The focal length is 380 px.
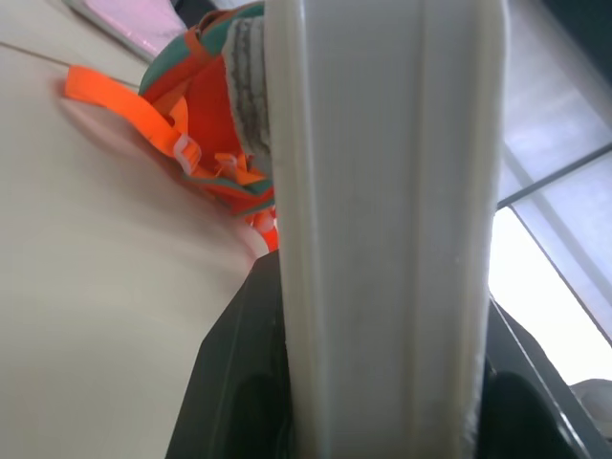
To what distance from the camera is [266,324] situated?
6.5 cm

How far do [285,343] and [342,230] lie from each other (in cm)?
2.2

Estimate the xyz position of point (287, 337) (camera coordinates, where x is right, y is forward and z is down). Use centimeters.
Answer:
(-0.3, 6.0, 1.7)

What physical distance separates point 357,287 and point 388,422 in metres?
0.023

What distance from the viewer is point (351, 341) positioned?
0.058m

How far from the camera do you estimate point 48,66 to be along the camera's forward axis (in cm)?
26.9

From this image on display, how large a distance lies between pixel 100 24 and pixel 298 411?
44.6 centimetres

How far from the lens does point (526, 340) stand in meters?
0.068

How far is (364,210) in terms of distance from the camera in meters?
0.056

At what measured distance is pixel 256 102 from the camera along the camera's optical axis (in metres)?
0.065

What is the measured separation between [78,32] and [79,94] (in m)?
0.128

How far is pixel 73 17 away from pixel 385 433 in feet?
1.417

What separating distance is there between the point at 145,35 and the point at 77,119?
235mm

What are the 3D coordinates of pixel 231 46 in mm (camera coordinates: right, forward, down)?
(-13, 66, -33)

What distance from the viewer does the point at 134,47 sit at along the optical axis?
0.411 metres

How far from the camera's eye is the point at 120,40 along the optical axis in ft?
1.319

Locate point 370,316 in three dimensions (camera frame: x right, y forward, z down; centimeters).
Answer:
(1.0, 5.7, 1.3)

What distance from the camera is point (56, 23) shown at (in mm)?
315
